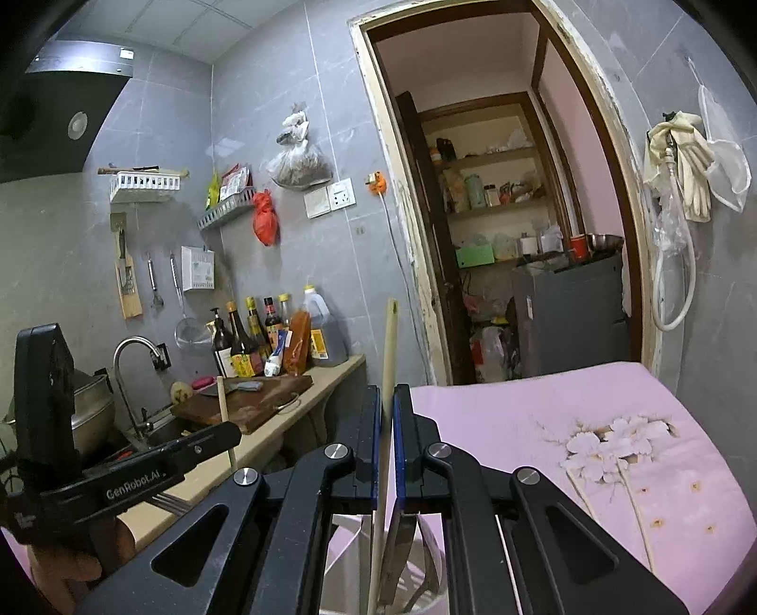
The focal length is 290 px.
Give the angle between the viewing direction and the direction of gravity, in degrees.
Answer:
79°
